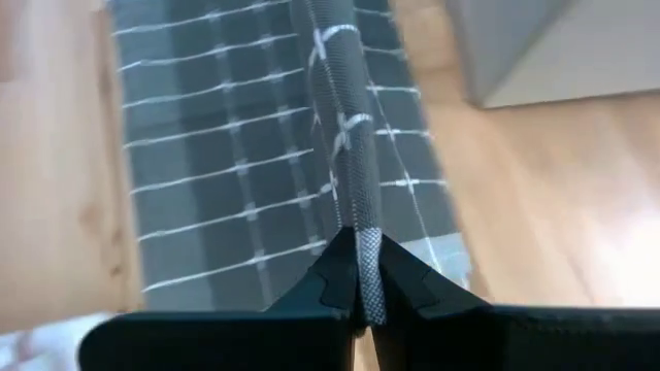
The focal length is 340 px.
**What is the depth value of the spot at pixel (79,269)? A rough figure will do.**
204 mm.

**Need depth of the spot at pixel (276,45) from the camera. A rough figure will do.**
242 mm.

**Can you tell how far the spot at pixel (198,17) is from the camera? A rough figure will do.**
246 mm.

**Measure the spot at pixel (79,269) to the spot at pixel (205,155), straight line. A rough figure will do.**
103 mm.

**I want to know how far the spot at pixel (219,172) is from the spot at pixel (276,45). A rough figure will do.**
102 mm.

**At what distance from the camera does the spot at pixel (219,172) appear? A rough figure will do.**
218 mm.

